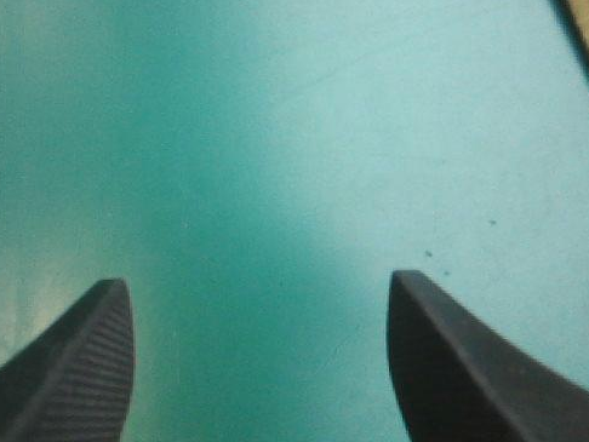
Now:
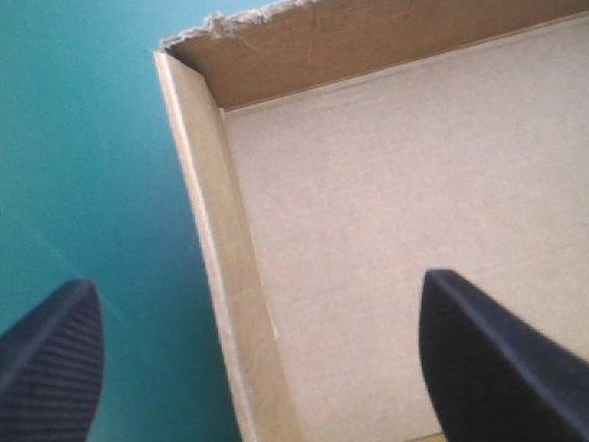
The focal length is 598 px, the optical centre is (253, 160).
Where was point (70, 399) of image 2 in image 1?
on the gripper
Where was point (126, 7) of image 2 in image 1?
out of view
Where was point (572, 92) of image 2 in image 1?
out of view
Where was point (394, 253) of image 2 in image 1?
out of view
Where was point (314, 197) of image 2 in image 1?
out of view
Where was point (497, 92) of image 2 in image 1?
out of view
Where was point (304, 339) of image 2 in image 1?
out of view
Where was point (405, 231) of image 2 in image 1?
out of view
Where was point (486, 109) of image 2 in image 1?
out of view
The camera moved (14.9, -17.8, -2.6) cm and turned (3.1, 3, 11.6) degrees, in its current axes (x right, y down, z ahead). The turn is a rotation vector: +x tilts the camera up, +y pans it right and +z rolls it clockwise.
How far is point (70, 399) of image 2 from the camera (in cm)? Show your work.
Match in image 1: it moves with the camera, so can't triangulate
Depth ~ 10.3 cm
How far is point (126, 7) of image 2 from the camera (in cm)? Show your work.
Match in image 1: out of view, so can't triangulate
Depth ~ 31.7 cm
